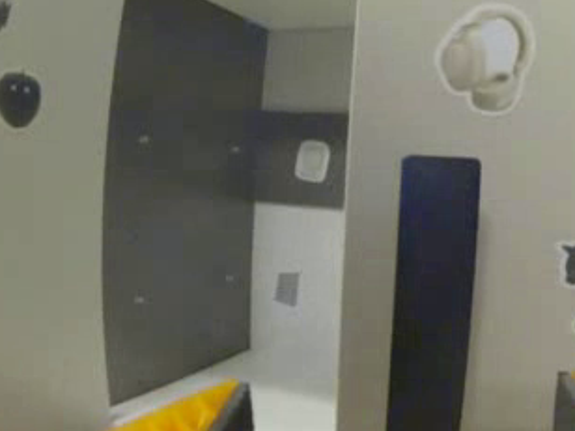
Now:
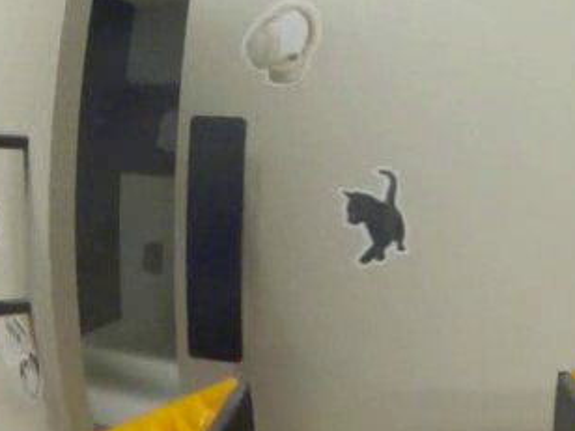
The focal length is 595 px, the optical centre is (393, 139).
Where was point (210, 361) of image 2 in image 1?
[388, 412]
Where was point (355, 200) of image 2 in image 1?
out of view
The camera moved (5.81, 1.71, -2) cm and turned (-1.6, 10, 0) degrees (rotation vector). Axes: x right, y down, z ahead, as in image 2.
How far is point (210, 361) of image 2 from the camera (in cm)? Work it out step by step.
In image 1: (388, 412)
Lens distortion: too large to triangulate
Estimated depth ≈ 34.9 cm
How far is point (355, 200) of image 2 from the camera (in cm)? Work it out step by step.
In image 1: out of view, so can't triangulate
Estimated depth ≈ 35.1 cm
